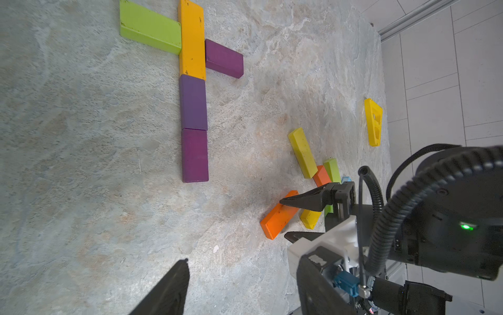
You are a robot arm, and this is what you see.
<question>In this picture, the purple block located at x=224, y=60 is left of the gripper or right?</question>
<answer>left</answer>
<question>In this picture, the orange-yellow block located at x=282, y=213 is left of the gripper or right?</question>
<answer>right</answer>
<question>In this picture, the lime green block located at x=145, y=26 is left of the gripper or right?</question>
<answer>left</answer>
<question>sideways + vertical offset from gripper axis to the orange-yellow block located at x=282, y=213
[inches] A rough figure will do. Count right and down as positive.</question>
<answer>2, 4</answer>
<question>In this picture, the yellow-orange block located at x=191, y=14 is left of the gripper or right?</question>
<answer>left</answer>
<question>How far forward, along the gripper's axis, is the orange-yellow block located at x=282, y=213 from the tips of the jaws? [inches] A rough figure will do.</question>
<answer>6</answer>
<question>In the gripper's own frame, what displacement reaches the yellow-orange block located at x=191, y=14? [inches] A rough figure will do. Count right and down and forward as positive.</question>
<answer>-3, -6, 8</answer>
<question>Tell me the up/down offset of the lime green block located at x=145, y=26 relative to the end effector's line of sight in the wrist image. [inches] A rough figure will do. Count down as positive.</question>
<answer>-5</answer>
